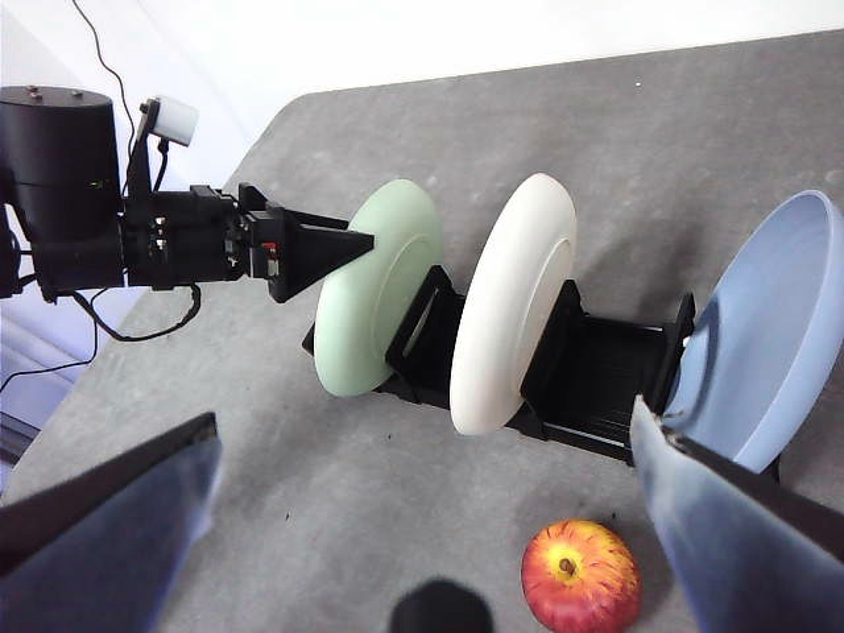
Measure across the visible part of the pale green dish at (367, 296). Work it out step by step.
Real size: about 18.0 cm
Edge pixels: (330, 391), (418, 189)
Size in the image = sqrt((418 - 330)^2 + (391 - 189)^2) = 220 px
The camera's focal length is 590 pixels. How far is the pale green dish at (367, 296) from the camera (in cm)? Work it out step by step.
Depth = focal length * real size / size in the image = 590 * 18.0 / 220 = 48.3 cm
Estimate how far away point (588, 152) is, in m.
0.653
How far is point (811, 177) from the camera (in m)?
0.512
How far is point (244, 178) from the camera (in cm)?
98.5
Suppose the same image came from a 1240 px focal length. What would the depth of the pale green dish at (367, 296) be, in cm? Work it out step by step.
Depth = focal length * real size / size in the image = 1240 * 18.0 / 220 = 101.5 cm
